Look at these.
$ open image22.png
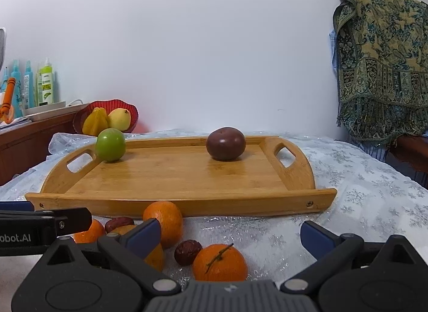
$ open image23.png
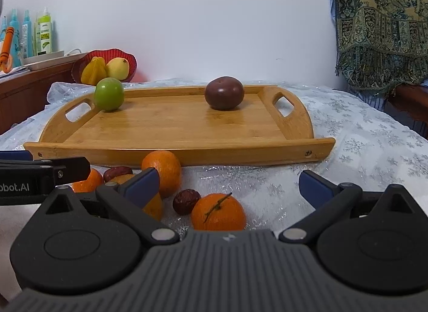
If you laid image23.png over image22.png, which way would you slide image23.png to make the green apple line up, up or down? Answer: down
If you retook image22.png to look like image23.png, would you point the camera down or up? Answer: down
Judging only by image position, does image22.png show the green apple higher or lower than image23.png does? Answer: lower
